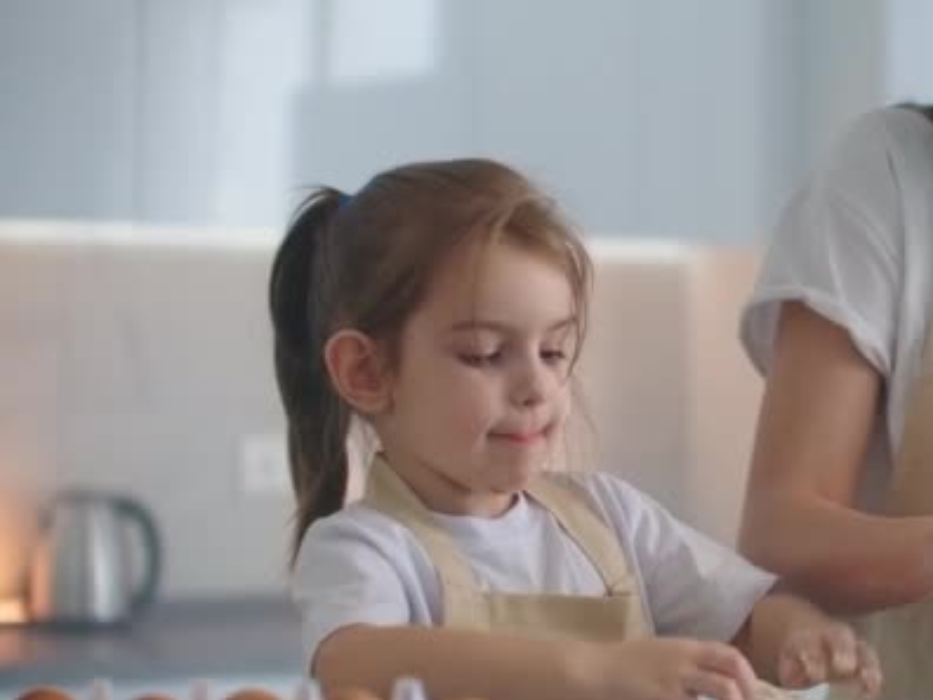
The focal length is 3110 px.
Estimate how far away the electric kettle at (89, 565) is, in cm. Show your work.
Edge pixels: (98, 490), (98, 625)
Physical size ≈ 21.0 cm
Size in pixels = 625 − 490 = 135 px
Distance = focal length × physical size ÷ size in pixels = 3110 × 21.0 ÷ 135 = 483.8 cm
